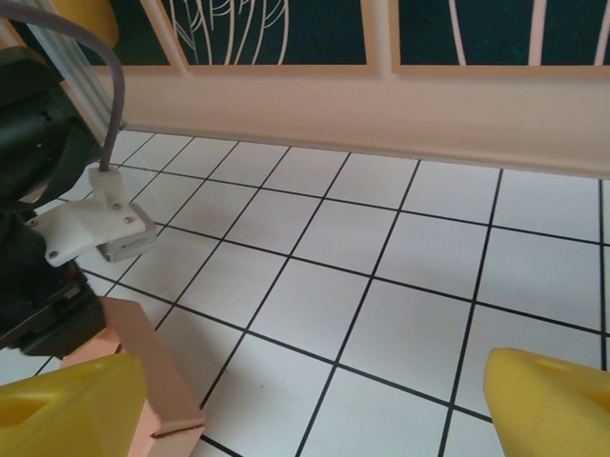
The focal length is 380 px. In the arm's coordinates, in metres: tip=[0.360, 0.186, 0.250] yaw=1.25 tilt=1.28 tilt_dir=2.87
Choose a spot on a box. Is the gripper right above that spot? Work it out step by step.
Box: pixel (153, 372)
Where the gripper would land: below the image
Error right in the image ≈ -0.152 m
Error up in the image ≈ 0.090 m
Image right, in the arm's axes = (cos(yaw), sin(yaw)) = (cos(1.25), sin(1.25)) = (0.315, 0.949)
Image up, in the arm's axes = (-sin(yaw), cos(yaw)) = (-0.949, 0.315)
Move = error right × image right + error up × image up = -0.152 × (0.315, 0.949) + 0.090 × (-0.949, 0.315) = (-0.133, -0.116) m
Goal = tip + move = (0.360, 0.186) + (-0.133, -0.116) = (0.227, 0.070) m
Distance to move = √((-0.133)² + (-0.116)²) = 0.176 m
Lined up (within 0.02 m)? 0.176 ≥ 0.02, so no
